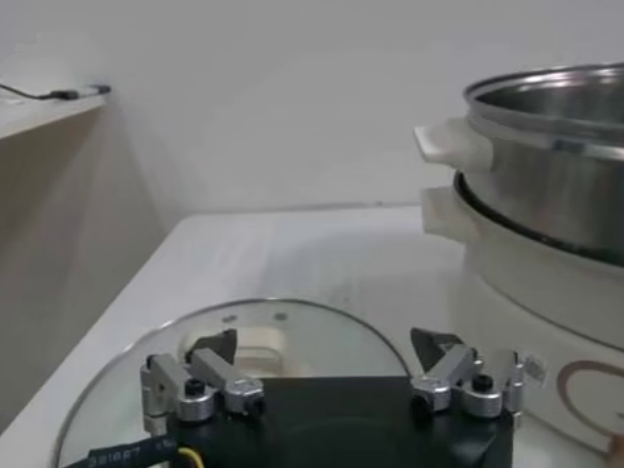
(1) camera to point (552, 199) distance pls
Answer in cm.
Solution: Approximately 24.7 centimeters.
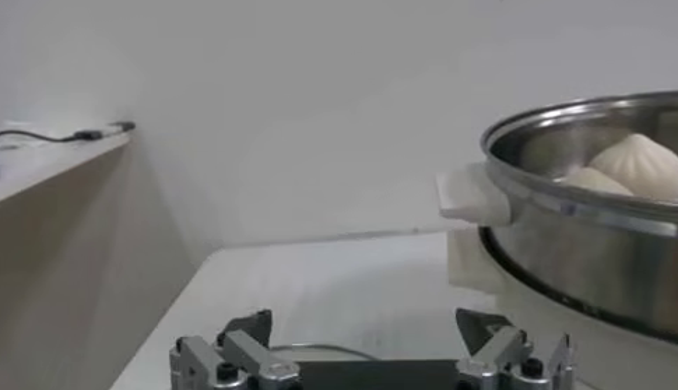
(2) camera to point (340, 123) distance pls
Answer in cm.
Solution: Approximately 67.0 centimeters.
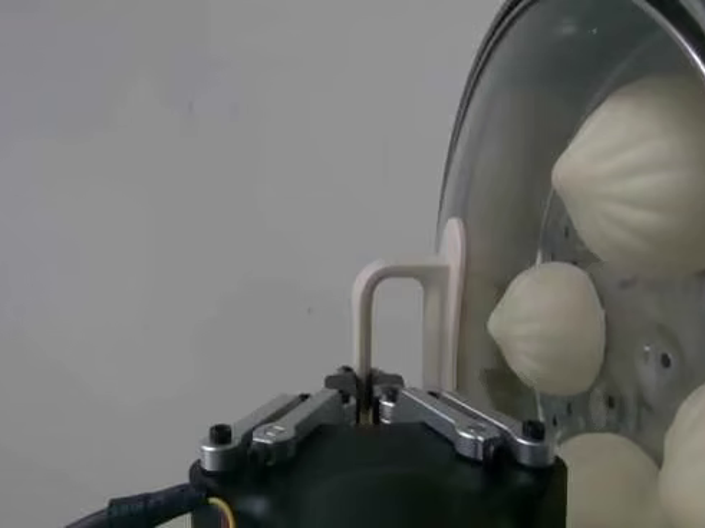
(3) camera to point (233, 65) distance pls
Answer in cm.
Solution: Approximately 51.0 centimeters.
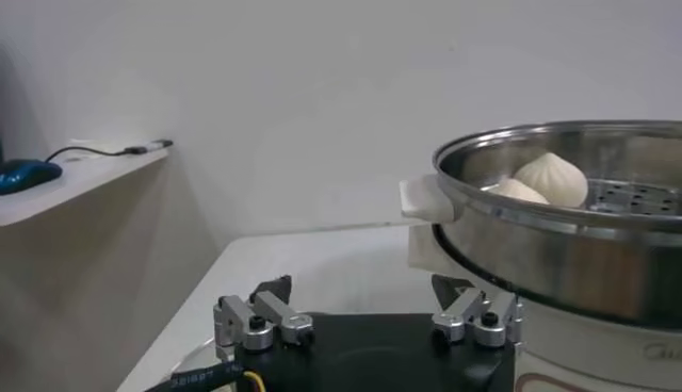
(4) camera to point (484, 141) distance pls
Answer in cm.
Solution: Approximately 42.5 centimeters.
